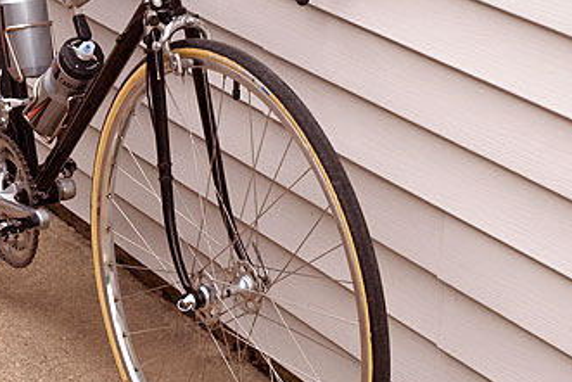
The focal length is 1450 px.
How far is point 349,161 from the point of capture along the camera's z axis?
2.51 meters

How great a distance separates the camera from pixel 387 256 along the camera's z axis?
98.5 inches

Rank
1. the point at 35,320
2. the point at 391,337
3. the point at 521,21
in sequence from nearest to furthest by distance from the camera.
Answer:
the point at 521,21 < the point at 391,337 < the point at 35,320

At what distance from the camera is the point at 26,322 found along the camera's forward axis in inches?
120

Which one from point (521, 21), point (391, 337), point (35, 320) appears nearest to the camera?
point (521, 21)

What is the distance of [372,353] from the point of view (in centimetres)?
212

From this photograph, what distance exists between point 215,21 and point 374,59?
0.44 m

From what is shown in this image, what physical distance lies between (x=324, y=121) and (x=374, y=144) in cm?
14

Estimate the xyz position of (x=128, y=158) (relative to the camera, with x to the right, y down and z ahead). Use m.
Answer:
(-0.34, -0.07, 3.13)

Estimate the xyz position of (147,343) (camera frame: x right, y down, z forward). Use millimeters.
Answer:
(-285, 313, 3012)

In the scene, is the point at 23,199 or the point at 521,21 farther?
the point at 23,199

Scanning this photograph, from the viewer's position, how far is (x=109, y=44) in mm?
3066

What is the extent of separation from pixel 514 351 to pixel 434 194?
28 cm

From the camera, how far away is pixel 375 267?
83.1 inches

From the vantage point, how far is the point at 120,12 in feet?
9.79

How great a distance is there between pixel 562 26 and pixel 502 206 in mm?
326

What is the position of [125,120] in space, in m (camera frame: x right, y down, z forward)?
(-0.27, -0.12, 2.45)

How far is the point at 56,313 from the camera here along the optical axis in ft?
10.1

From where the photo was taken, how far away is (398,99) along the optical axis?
237 cm

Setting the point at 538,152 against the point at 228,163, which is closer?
the point at 538,152

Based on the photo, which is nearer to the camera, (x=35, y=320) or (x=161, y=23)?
(x=161, y=23)

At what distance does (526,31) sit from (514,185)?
0.24m

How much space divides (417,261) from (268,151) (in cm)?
39
